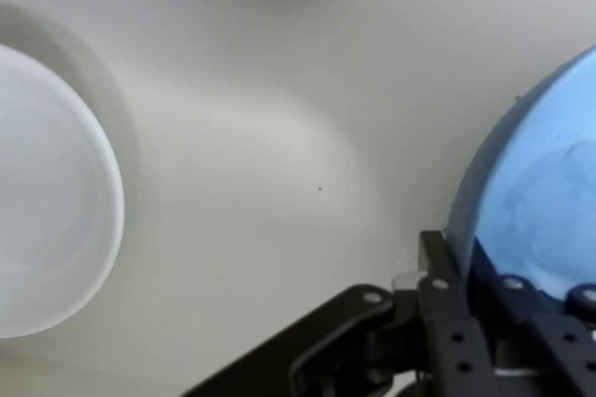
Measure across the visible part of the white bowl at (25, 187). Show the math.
True size ≈ 13.1 cm
Opposite edges: (32, 58), (32, 333)
Size in pixels = 333 − 58 = 275 px
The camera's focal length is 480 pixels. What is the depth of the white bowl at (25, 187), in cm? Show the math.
Distance from the camera = focal length × true size / size in pixels = 480 × 13.1 / 275 = 22.9 cm
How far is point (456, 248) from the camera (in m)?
0.15
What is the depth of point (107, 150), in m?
0.21
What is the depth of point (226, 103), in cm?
23.6
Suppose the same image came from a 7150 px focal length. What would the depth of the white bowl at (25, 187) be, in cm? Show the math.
Distance from the camera = focal length × true size / size in pixels = 7150 × 13.1 / 275 = 340.6 cm
